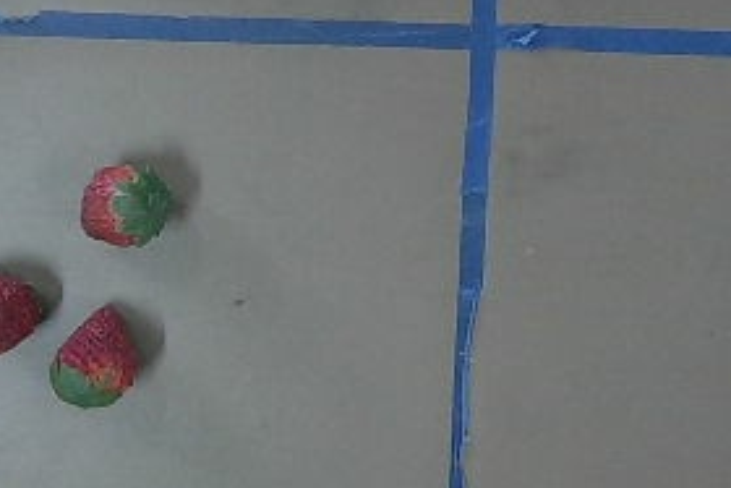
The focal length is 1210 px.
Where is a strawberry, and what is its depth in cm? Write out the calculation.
Location: (92, 371)
Edges: (62, 399), (129, 332)
Apparent size = √((129 - 62)² + (399 - 332)²) = 95 px
Physical size ≈ 3.4 cm
Distance from the camera = focal length × physical size / apparent size = 1210 × 3.4 / 95 = 43.3 cm
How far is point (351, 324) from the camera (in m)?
0.484
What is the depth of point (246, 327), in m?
0.483
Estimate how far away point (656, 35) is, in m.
0.474
